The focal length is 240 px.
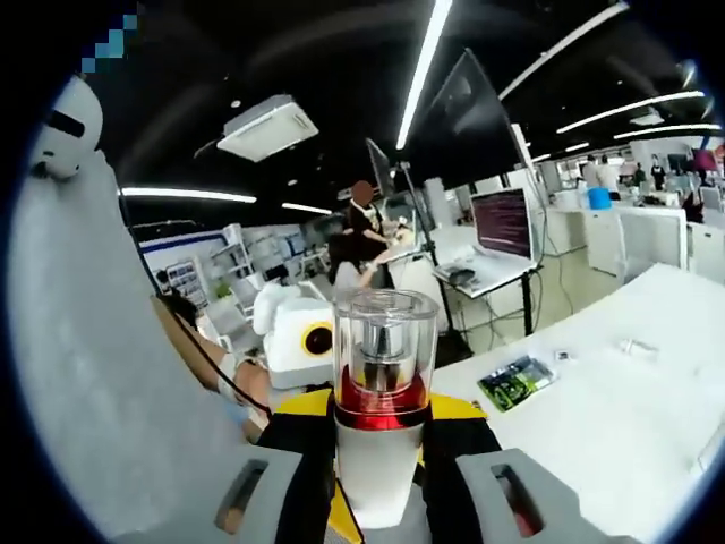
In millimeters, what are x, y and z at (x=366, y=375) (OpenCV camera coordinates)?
(-4, 31, 77)

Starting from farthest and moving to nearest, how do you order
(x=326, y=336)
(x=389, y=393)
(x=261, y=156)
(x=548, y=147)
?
(x=548, y=147) → (x=261, y=156) → (x=326, y=336) → (x=389, y=393)

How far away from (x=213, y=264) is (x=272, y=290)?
5.344 meters

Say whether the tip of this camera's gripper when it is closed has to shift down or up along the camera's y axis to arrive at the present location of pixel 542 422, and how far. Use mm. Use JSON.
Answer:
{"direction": "down", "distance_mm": 177}

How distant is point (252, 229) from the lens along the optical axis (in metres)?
4.901

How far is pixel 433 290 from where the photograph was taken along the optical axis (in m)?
1.846

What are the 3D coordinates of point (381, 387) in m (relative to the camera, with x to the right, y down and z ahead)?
(0.001, 0.035, 0.076)

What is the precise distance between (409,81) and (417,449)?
10.674ft

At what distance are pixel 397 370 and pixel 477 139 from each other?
2.330 ft

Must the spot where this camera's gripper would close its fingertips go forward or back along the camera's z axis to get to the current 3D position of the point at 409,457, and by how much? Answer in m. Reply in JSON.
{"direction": "back", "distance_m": 0.044}

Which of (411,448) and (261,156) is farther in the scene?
(261,156)

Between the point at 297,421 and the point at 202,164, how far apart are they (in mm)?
3837

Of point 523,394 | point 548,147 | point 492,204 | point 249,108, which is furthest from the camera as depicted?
point 548,147

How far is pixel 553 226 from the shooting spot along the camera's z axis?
9.159 feet

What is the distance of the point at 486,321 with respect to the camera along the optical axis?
2.039m

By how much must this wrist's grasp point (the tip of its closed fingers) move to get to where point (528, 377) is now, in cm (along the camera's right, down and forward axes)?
(29.7, 13.6, 26.5)

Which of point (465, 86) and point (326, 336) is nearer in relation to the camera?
point (326, 336)

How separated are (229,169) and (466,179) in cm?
372.5

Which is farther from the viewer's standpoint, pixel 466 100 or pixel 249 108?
pixel 249 108

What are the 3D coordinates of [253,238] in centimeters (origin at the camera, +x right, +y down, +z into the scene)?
(-277.9, -102.8, 479.2)

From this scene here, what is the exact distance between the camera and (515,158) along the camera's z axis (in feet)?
1.435

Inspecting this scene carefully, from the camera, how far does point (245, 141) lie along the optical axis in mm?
2029

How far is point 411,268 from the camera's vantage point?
179.9 cm

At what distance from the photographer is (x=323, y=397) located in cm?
9.6

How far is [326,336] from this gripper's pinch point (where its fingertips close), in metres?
0.062

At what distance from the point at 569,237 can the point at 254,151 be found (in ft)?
15.037

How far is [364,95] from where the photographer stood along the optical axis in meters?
2.293
